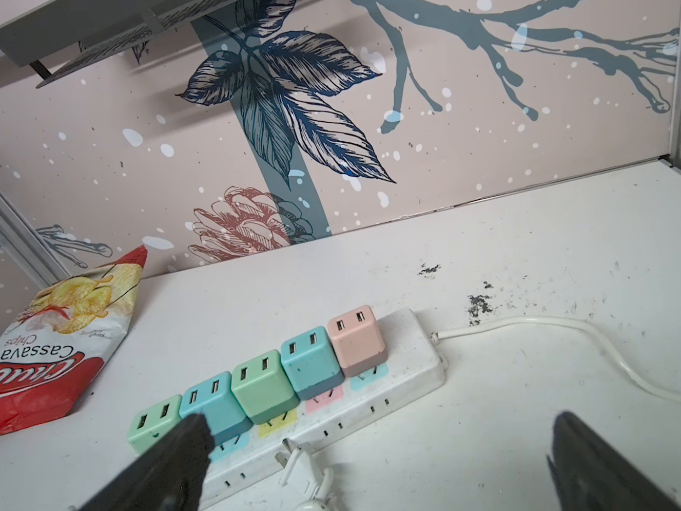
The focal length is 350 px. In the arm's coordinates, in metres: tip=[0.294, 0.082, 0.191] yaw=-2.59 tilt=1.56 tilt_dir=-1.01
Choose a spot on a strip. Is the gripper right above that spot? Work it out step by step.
Strip: pixel (413, 349)
Going straight down, the gripper lands: below the image
Error right in the image ≈ -0.009 m
Error up in the image ≈ 0.166 m
Image right, in the arm's axes = (cos(yaw), sin(yaw)) = (cos(-2.59), sin(-2.59)) = (-0.852, -0.524)
Image up, in the arm's axes = (-sin(yaw), cos(yaw)) = (0.524, -0.852)
Move = error right · image right + error up · image up = -0.009 · (-0.852, -0.524) + 0.166 · (0.524, -0.852) = (0.095, -0.137) m
Target = tip + move = (0.294, 0.082) + (0.095, -0.137) = (0.389, -0.055) m
Distance to move = √(0.095² + (-0.137)²) = 0.167 m
Lined up (within 0.02 m)? 0.167 ≥ 0.02, so no
